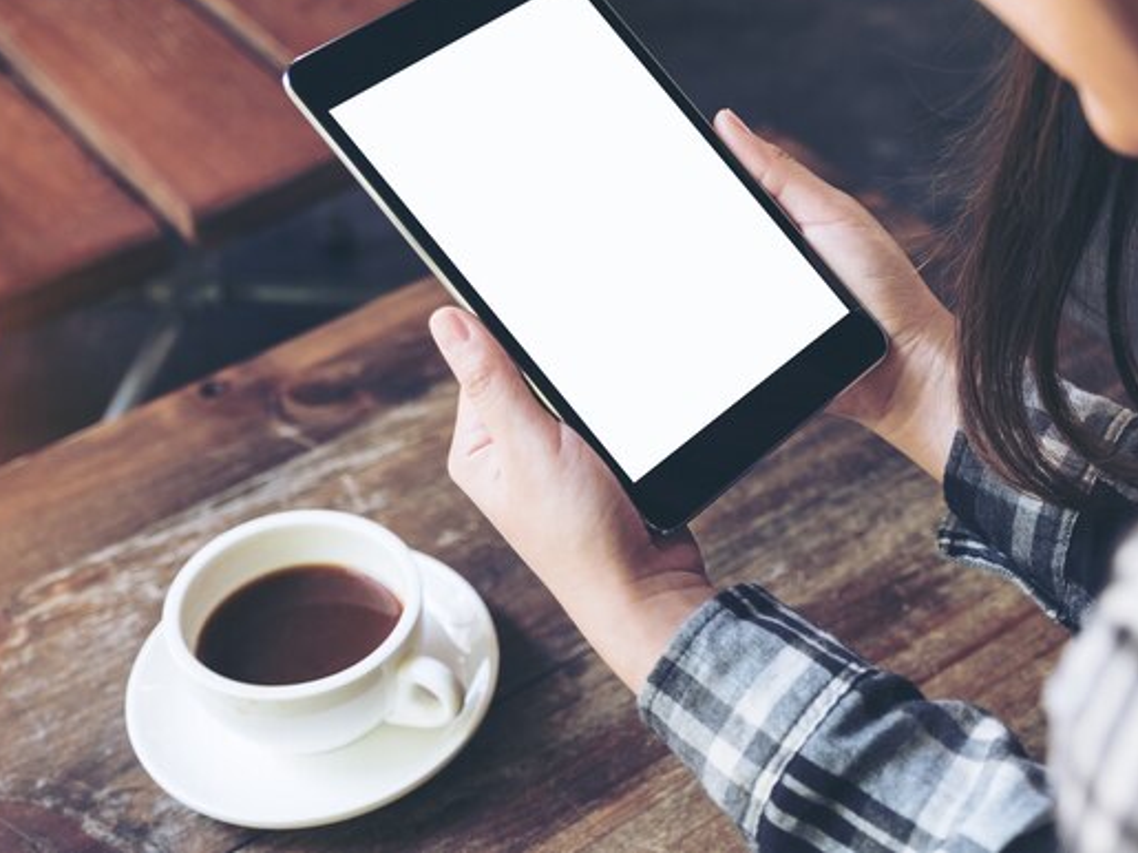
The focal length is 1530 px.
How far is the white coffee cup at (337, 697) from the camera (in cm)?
69.1
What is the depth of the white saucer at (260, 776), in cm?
70.0
